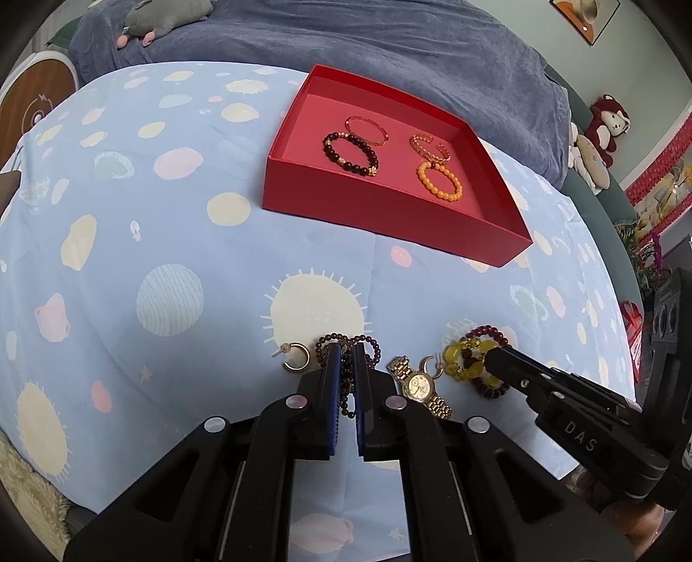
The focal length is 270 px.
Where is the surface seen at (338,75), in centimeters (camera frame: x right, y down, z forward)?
(-1.1, -27.0, 27.4)

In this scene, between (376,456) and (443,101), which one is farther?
(443,101)

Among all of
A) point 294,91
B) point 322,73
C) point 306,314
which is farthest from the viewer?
point 294,91

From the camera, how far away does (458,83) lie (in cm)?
82.7

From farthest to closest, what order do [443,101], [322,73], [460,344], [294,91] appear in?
[443,101], [294,91], [322,73], [460,344]

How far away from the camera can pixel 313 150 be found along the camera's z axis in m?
0.236

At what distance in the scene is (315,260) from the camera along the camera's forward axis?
18.1cm

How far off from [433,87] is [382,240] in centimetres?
84.4

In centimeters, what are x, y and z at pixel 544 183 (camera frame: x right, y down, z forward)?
(48.4, -24.0, 48.7)

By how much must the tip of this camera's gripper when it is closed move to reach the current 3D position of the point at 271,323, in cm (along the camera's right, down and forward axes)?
(-4.4, -1.0, 2.1)

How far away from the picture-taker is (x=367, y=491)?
11.9cm

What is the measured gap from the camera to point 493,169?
0.267 metres

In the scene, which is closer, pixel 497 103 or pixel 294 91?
pixel 294 91

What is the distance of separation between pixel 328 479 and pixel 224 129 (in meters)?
0.305

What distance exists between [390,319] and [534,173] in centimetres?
60.5

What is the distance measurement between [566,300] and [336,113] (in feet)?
1.318

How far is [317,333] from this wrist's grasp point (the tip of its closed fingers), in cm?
3.3

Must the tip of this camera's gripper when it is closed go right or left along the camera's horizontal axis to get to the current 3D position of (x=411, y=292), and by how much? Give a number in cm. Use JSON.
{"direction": "right", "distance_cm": 4.9}

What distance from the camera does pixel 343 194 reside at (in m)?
0.172

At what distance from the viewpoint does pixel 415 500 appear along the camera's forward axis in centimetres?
4.1

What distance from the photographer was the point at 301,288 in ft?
0.551

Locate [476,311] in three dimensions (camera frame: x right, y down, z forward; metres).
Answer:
(0.111, 0.026, 0.208)

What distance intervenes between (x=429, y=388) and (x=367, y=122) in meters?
0.310

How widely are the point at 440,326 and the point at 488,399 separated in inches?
2.89

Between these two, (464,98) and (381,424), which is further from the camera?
(464,98)

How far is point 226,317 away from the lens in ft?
0.471

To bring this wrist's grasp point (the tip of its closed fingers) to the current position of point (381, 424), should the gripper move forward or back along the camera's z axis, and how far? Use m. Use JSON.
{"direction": "back", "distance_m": 0.060}
